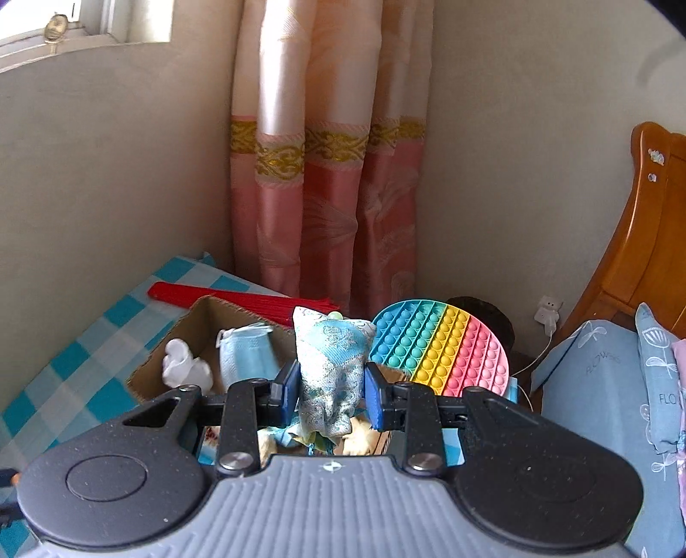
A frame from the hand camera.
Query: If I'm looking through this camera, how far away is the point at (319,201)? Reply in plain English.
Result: The distance between the lens and the point at (319,201) is 52.9 cm.
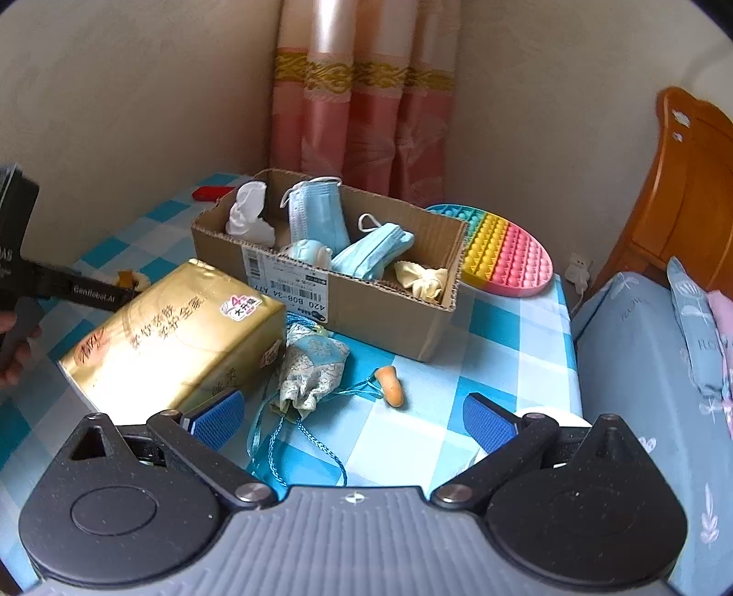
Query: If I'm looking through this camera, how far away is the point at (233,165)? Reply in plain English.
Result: The distance between the lens and the point at (233,165) is 55.0 cm.
